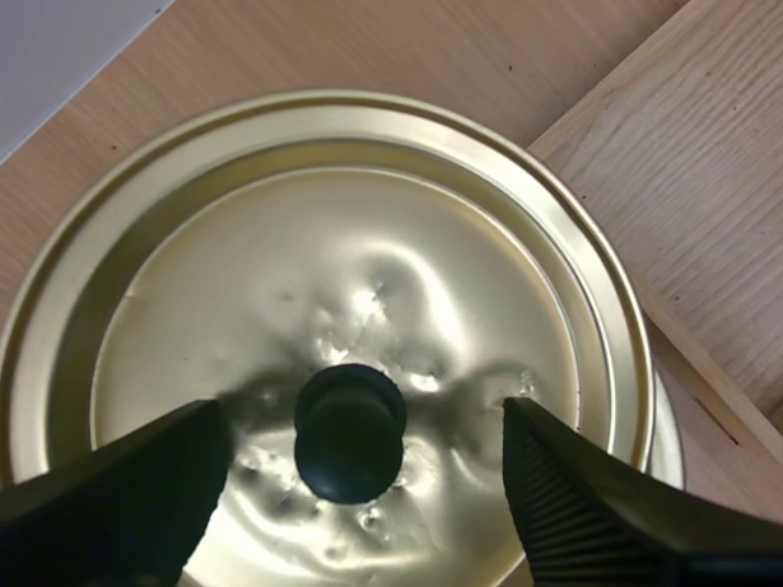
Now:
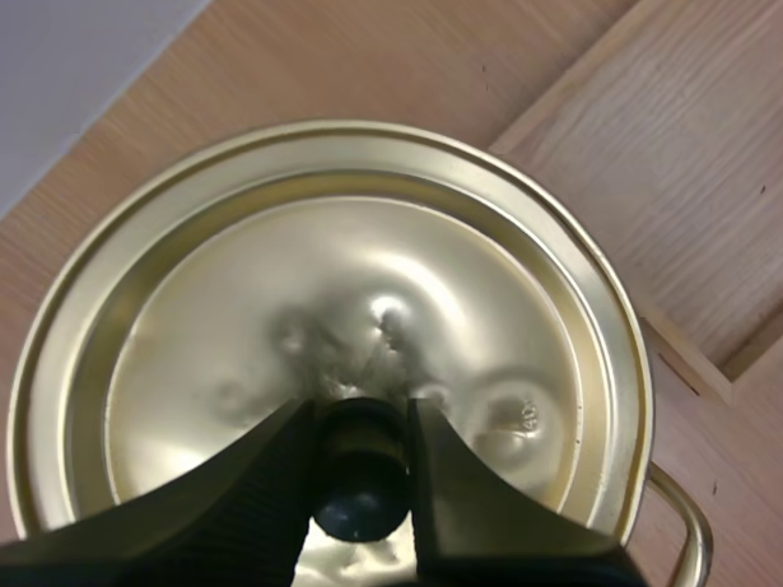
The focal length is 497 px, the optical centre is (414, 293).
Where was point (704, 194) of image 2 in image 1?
[754, 219]
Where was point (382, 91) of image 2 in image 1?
[394, 88]
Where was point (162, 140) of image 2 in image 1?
[139, 134]
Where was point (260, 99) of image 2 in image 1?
[254, 92]
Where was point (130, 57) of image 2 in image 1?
[105, 37]
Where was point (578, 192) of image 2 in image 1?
[614, 213]
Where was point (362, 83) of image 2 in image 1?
[372, 78]
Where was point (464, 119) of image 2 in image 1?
[486, 123]
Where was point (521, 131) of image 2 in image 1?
[554, 141]
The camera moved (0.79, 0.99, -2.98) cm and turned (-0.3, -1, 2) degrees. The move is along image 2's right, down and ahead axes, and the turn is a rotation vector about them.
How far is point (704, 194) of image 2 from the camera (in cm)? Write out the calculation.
Same point in image 1: (754, 219)
Lens distortion: small
Corrected for the turn = (754, 219) rotated by (0.3, 1, -2) degrees = (764, 203)
Shift in x = 764 - 704 = 60 px
Pixels from centre = 764 - 414 = 350 px
Depth = (focal length * move right - pixels from centre * move ahead) / shift = (497 * 0.79 - 350 * (-2.98)) / 60 = (392.63 - (-1043)) / 60 = 1435.63 / 60 = 23.9 cm
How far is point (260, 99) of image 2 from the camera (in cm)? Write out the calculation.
Same point in image 1: (254, 92)
Lens distortion: small
Corrected for the turn = (254, 92) rotated by (0.3, 1, -2) degrees = (256, 96)
Shift in x = 256 - 260 = -4 px, too small to triangulate
Depth ~ 24.0 cm
